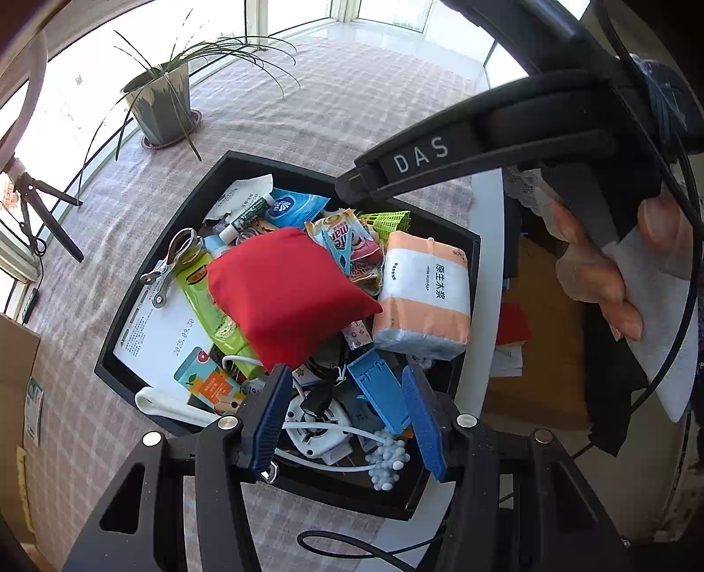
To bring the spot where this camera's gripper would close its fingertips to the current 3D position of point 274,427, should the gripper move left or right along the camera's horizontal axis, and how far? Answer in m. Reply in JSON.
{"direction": "left", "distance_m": 0.027}

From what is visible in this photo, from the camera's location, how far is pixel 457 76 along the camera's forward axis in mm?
633

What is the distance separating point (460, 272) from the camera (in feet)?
0.832

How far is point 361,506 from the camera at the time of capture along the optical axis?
0.188 m

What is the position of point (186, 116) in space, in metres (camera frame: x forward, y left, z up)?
(0.351, 0.299, 0.332)

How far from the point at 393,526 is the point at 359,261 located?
29.5 centimetres

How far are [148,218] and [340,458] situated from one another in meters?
0.401

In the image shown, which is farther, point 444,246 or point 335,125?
point 335,125

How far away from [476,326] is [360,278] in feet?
0.553

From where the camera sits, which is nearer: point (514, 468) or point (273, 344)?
point (514, 468)

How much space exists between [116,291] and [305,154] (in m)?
0.345

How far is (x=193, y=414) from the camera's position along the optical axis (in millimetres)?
193

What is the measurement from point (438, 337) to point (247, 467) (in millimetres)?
192

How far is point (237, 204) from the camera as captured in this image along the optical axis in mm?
297

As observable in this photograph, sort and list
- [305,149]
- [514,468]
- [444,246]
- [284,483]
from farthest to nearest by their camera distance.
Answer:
[305,149], [444,246], [284,483], [514,468]

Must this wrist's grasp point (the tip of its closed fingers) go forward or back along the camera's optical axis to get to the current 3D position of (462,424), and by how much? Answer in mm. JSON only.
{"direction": "back", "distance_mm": 54}

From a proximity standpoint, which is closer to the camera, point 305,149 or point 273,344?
point 273,344

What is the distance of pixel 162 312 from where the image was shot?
229mm

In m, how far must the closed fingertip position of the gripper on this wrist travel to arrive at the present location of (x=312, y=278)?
0.097

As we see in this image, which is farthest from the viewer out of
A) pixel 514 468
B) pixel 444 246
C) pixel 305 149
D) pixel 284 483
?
pixel 305 149

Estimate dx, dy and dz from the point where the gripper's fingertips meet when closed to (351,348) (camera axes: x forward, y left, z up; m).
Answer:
(0.096, -0.003, -0.009)

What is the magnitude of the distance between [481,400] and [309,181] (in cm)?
34.1

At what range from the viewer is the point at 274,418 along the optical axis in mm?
90

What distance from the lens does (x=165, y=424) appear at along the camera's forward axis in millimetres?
188

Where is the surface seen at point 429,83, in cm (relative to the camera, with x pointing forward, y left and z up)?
(55.7, -22.5, 59.2)

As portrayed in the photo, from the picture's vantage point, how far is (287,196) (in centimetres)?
30.4

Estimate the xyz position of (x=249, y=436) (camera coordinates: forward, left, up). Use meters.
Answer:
(0.073, 0.031, -0.044)
